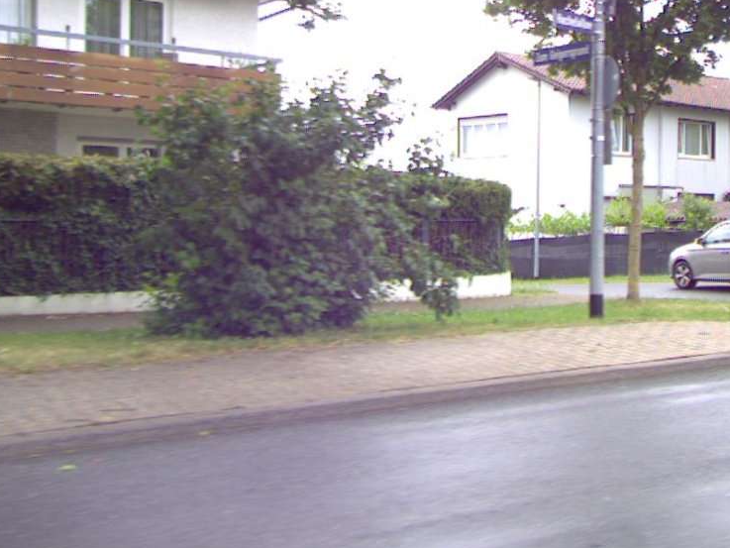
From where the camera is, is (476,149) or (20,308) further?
(476,149)

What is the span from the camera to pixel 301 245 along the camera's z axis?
10.3 metres

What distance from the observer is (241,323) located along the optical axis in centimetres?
986

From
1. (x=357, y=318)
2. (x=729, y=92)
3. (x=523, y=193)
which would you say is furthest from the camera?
(x=729, y=92)

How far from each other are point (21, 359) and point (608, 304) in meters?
7.67

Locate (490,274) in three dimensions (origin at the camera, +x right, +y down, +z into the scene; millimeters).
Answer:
(2383, 13, 18421)

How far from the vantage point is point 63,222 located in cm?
1335

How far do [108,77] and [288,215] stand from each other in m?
8.49

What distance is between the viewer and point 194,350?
313 inches

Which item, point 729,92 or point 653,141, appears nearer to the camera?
point 653,141

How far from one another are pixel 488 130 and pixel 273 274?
3005cm

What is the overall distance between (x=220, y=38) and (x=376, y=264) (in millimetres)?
11019

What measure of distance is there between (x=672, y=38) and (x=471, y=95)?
2579 centimetres

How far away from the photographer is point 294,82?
1049 cm

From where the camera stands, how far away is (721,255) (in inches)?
777

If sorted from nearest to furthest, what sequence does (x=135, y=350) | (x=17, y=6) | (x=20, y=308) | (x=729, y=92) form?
(x=135, y=350) < (x=20, y=308) < (x=17, y=6) < (x=729, y=92)

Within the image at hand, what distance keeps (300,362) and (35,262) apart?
7.08m

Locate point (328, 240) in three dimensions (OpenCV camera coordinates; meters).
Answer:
(-0.40, -0.35, 10.60)

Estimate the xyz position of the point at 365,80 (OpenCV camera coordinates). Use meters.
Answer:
(0.01, -2.13, 11.03)

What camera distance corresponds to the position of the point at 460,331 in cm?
896

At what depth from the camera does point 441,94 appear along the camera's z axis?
39.9 metres

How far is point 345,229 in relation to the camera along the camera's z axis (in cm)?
955
